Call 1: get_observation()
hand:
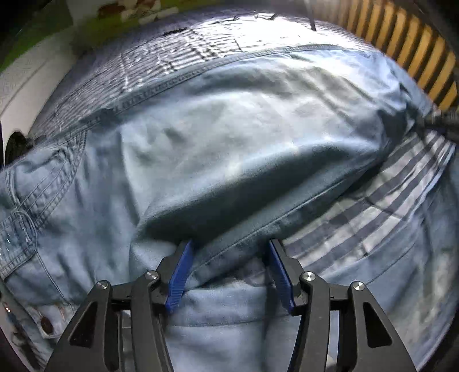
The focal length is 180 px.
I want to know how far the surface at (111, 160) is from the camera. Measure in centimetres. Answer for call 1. roughly 16.3 centimetres
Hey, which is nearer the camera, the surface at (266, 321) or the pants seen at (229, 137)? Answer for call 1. the surface at (266, 321)
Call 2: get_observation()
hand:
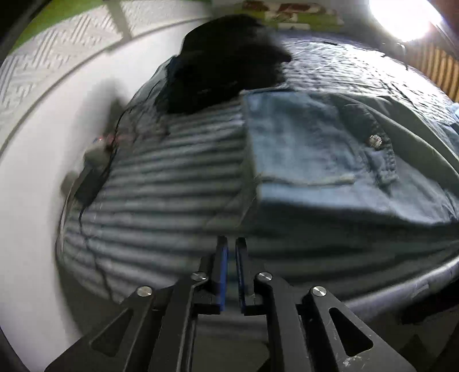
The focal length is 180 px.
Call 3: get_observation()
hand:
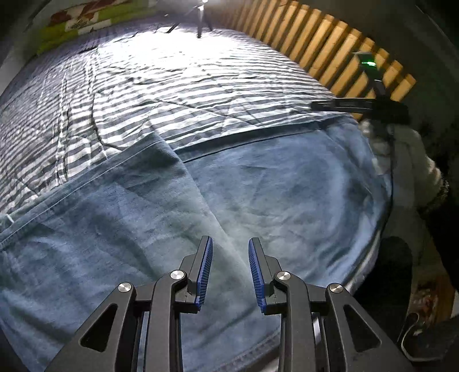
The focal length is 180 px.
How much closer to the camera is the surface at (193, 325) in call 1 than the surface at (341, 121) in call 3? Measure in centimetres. 25.5 centimetres
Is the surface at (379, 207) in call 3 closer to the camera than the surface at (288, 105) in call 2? no
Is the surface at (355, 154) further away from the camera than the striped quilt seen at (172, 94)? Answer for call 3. yes
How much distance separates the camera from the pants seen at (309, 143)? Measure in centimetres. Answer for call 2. roughly 16.6 centimetres
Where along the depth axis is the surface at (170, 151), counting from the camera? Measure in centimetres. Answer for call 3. roughly 18.3 centimetres
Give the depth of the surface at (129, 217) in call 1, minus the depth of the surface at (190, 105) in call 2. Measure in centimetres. -13.9 centimetres
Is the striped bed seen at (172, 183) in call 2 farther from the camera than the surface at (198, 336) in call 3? yes
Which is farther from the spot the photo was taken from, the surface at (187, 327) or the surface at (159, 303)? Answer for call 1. the surface at (187, 327)
